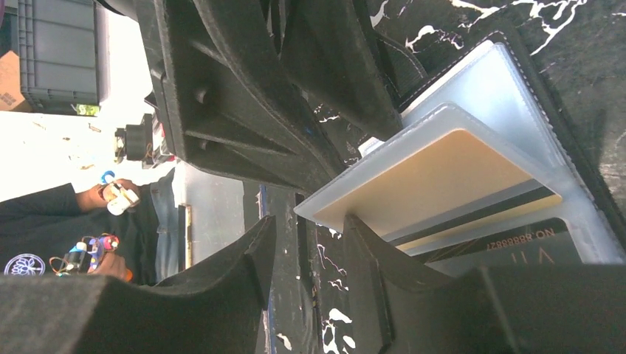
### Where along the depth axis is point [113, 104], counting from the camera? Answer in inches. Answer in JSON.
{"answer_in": 71.5}

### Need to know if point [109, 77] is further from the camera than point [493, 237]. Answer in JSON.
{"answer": true}

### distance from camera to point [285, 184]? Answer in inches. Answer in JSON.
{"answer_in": 5.7}

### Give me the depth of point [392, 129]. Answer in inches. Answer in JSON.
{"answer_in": 6.5}

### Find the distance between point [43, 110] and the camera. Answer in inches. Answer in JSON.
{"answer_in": 73.3}

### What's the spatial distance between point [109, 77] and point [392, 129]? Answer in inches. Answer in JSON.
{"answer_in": 84.9}

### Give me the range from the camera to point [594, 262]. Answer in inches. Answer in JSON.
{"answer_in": 3.7}

